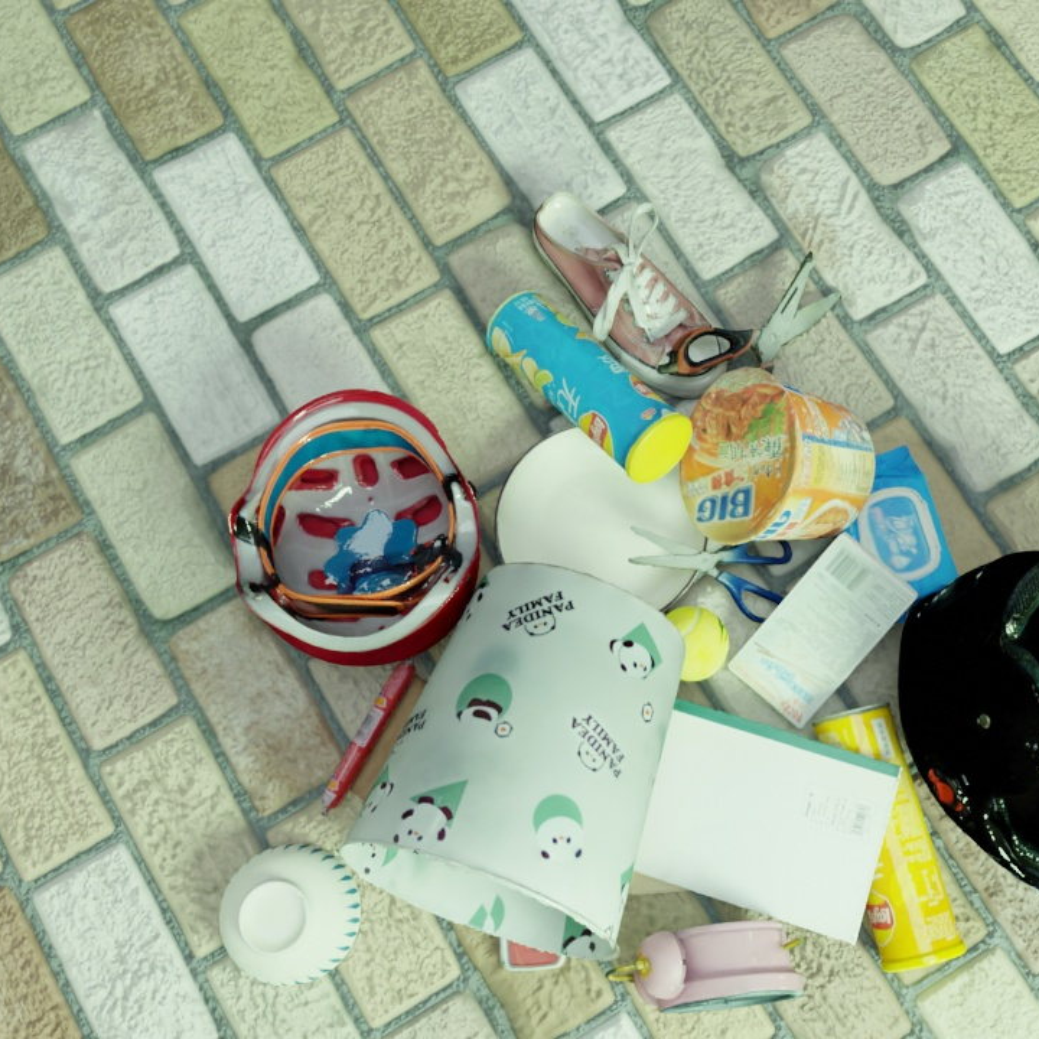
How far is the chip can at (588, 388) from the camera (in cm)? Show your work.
Opposite edges: (496, 310), (677, 463)
Physical size across the view: about 21.1 cm
Size in pixels = sqrt((677 - 496)^2 + (463 - 310)^2) = 237 px
Focal length: about 1320 px
Distance = focal length * physical size / size in pixels = 1320 * 21.1 / 237 = 117.5 cm
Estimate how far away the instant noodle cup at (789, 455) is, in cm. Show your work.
Opposite edges: (680, 461), (875, 460)
Physical size across the view: about 16.9 cm
Size in pixels = sqrt((875 - 680)^2 + (461 - 460)^2) = 195 px
Distance = focal length * physical size / size in pixels = 1320 * 16.9 / 195 = 114.4 cm
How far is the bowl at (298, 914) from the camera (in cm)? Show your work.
Opposite edges: (218, 916), (360, 916)
Physical size across the view: about 11.8 cm
Size in pixels = 360 - 218 = 142 px
Distance = focal length * physical size / size in pixels = 1320 * 11.8 / 142 = 109.7 cm
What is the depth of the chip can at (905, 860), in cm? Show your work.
Opposite edges: (846, 711), (926, 967)
Physical size across the view: about 22.6 cm
Size in pixels = sqrt((926 - 846)^2 + (967 - 711)^2) = 268 px
Distance = focal length * physical size / size in pixels = 1320 * 22.6 / 268 = 111.3 cm
